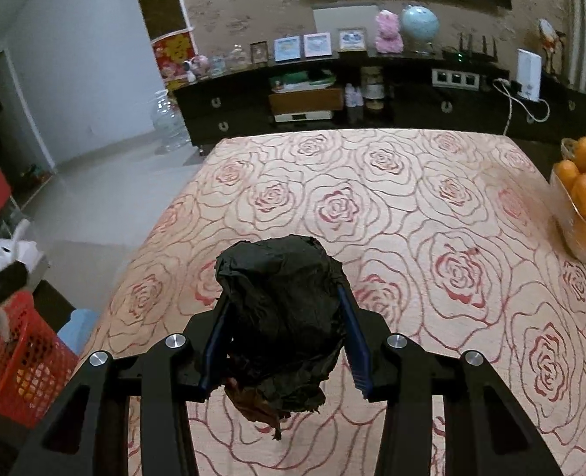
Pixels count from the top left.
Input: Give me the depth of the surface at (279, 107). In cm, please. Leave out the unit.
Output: 123.6
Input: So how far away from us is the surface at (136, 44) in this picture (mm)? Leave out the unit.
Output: 1337
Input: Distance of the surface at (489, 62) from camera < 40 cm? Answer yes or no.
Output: no
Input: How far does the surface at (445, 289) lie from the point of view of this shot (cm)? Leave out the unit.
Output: 22.7
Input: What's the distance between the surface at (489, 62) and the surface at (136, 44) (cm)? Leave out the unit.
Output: 224.5
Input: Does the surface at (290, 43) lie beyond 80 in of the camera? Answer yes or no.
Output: no
